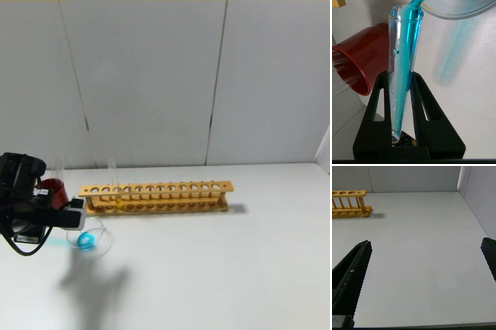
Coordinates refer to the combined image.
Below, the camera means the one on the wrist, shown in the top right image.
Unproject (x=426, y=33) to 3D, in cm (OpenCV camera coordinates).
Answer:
(1.5, -6.4, 19.7)

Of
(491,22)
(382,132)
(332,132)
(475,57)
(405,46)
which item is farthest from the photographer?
(332,132)

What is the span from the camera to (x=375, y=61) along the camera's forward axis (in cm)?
18.1

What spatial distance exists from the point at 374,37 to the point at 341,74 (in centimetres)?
8.3

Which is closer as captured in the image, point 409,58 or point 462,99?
point 409,58

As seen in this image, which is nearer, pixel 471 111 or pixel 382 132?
pixel 382 132

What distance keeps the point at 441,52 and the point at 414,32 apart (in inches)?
4.64

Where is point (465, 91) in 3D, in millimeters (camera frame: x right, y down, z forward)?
(71, 14, 224)

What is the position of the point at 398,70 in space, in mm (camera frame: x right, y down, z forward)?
(-12, -8, 108)

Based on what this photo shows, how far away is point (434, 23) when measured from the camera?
18.3 cm

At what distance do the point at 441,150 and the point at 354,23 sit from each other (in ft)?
0.898

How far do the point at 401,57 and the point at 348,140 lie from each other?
58.6 cm

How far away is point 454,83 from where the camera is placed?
225mm

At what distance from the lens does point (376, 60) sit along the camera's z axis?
0.182m

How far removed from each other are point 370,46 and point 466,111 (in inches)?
6.98

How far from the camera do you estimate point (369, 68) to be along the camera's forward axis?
0.565 ft

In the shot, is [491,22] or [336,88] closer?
[491,22]

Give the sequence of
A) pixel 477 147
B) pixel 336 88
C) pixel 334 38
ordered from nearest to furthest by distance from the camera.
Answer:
pixel 477 147 < pixel 334 38 < pixel 336 88

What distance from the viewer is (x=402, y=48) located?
0.097m

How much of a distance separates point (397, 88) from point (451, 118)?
7.46 inches

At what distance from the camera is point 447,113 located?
0.919ft

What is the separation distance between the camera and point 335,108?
446 mm

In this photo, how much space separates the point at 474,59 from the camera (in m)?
0.185
